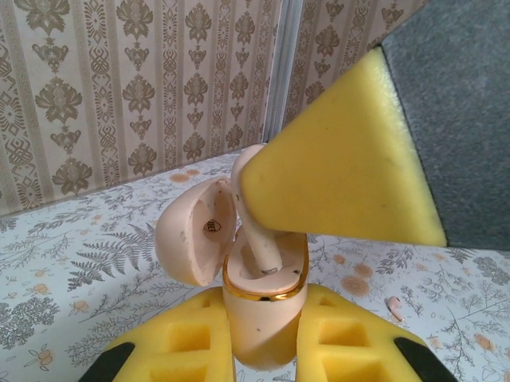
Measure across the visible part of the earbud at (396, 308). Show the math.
Real span ≈ 3.4 cm
Endpoints: (391, 297), (402, 320)
Span in the image = sqrt((402 - 391)^2 + (320 - 297)^2) = 25 px
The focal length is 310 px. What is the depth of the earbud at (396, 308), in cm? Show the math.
Distance = focal length * real span / span in the image = 310 * 3.4 / 25 = 42.2 cm
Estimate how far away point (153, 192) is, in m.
0.593
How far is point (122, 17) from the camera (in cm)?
52.0
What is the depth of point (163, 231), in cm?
7.3
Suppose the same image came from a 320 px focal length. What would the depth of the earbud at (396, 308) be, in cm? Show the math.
Distance = focal length * real span / span in the image = 320 * 3.4 / 25 = 43.5 cm
